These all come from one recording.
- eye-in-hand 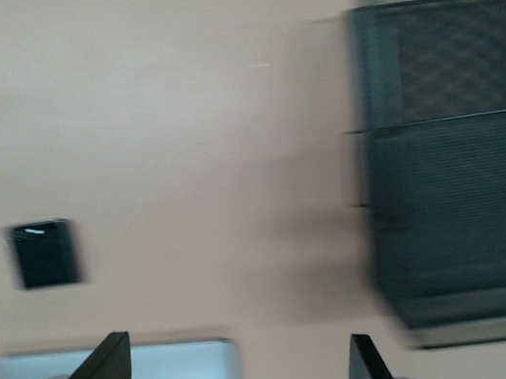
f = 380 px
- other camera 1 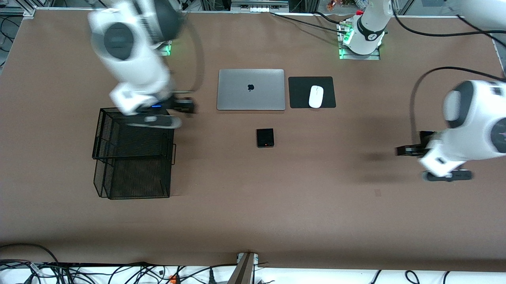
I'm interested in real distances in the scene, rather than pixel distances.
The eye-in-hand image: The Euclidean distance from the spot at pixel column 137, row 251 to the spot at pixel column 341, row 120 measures 12 inches.
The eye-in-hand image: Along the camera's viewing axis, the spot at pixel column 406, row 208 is 17 inches out.
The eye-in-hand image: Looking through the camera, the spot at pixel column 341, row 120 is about 17 inches away.
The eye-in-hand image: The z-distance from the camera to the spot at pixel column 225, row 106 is 17 inches.
